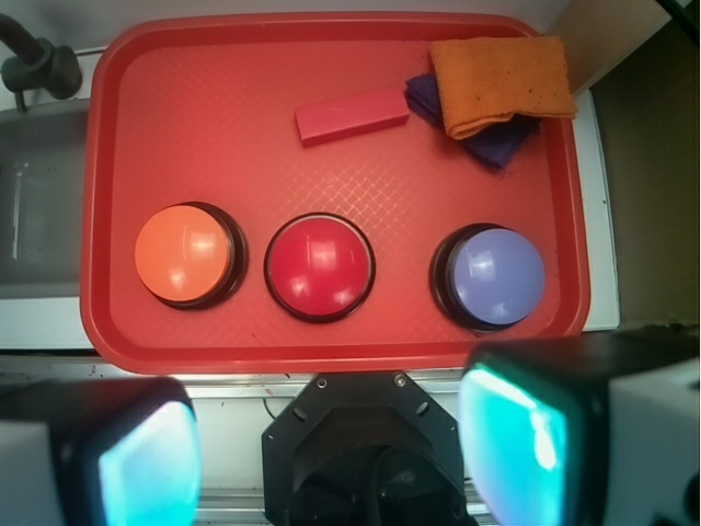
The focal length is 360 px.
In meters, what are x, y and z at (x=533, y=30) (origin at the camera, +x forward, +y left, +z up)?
(0.313, -0.186, 0.221)

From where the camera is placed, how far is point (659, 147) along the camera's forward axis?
0.263 metres

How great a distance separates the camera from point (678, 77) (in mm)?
236

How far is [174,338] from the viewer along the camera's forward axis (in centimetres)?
31.2

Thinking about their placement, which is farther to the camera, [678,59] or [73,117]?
[73,117]

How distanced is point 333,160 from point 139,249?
180mm

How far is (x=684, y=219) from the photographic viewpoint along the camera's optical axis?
248mm

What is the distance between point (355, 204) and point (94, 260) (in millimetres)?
235

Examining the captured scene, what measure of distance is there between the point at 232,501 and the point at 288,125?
340mm

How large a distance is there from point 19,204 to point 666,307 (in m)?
0.588

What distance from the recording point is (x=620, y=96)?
0.297 metres

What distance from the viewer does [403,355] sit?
0.959ft

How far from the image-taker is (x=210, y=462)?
1.016 ft

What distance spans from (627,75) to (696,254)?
16.7cm

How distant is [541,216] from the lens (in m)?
0.316

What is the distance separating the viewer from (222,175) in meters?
0.325

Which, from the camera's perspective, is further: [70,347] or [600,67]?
[70,347]

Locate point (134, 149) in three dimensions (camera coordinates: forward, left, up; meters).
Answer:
(0.328, 0.186, 0.111)

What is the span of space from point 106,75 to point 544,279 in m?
0.433

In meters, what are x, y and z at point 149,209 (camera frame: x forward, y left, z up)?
(0.324, 0.167, 0.053)
